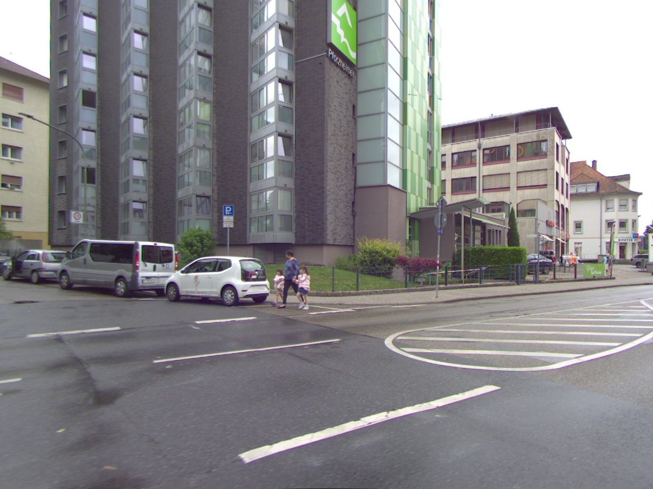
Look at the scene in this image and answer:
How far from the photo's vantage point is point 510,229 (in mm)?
30970

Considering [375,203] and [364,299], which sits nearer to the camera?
[364,299]

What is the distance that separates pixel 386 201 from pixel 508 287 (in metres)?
7.58

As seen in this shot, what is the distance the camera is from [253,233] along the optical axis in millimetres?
21537

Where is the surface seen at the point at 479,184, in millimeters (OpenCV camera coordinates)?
(17763, -6660, 46489)

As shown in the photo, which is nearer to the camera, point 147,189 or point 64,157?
point 147,189

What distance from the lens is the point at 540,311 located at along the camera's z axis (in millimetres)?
9987

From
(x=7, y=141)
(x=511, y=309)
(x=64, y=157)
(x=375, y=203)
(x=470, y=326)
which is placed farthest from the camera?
(x=7, y=141)

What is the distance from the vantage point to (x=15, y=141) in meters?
41.7

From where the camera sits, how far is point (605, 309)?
1039 cm

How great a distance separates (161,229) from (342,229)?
1200cm

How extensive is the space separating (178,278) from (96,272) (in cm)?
400

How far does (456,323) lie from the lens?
8.45 metres

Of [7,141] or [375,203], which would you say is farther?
[7,141]

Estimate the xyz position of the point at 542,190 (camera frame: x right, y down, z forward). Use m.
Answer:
(22.95, -5.54, 42.57)

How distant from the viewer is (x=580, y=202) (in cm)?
6817

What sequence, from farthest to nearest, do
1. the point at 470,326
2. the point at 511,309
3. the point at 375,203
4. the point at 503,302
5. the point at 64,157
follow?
the point at 64,157
the point at 375,203
the point at 503,302
the point at 511,309
the point at 470,326

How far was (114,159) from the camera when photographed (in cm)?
2802

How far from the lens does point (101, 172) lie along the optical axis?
28661 mm

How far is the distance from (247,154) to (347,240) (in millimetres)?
7079

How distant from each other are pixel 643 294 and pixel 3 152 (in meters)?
52.9

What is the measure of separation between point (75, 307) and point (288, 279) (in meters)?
5.61

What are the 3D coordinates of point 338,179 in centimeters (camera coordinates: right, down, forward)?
(67, -332, 2117)
